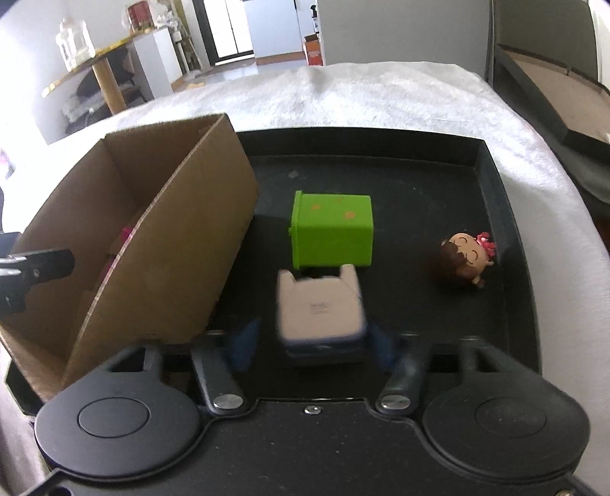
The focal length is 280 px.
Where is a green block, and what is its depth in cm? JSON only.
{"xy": [332, 233], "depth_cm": 15.1}
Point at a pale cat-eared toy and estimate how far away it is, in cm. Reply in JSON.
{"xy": [319, 309], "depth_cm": 12.5}
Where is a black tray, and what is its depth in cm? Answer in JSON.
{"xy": [496, 183], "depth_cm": 17.9}
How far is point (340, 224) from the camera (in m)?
0.15
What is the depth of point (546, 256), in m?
0.16
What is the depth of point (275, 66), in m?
2.03
